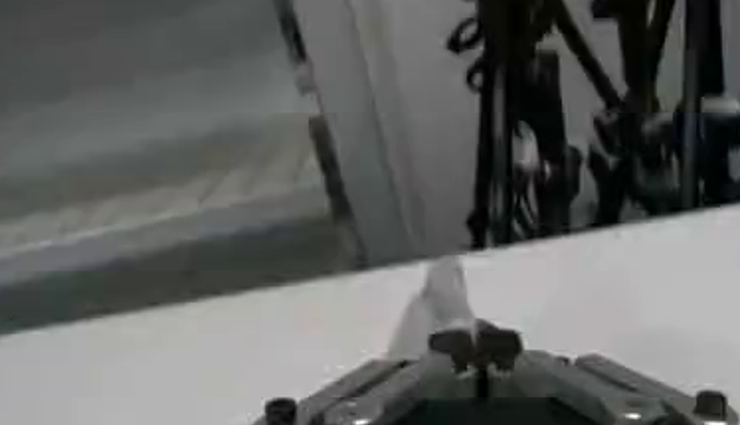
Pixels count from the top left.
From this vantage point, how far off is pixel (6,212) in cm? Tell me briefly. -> Close to 101.4 cm.
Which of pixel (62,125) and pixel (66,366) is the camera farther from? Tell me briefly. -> Pixel (62,125) is the more distant one.
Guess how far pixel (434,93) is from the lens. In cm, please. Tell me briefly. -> Pixel (434,93) sits about 125.4 cm away.
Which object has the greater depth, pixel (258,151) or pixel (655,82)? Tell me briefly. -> I'd go with pixel (258,151).
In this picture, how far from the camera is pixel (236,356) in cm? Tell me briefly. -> Roughly 34.8 cm from the viewpoint.
